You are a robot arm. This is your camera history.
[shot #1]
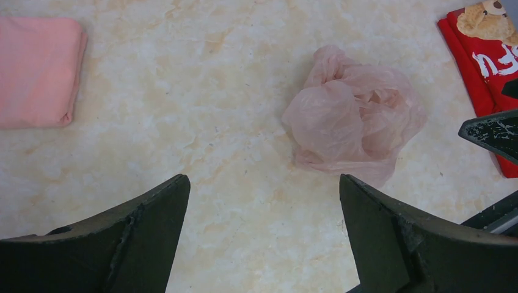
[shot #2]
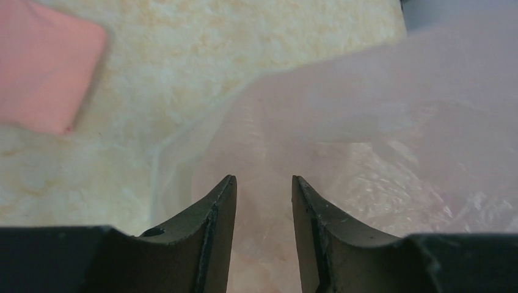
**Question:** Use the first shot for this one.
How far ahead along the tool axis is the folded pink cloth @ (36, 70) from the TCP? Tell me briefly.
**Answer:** 242 millimeters or so.

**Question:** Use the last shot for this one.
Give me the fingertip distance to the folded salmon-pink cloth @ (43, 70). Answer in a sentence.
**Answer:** The gap is 361 millimeters.

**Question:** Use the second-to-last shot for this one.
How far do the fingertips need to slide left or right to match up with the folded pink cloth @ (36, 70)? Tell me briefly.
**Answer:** Best guess: 326 millimeters left.

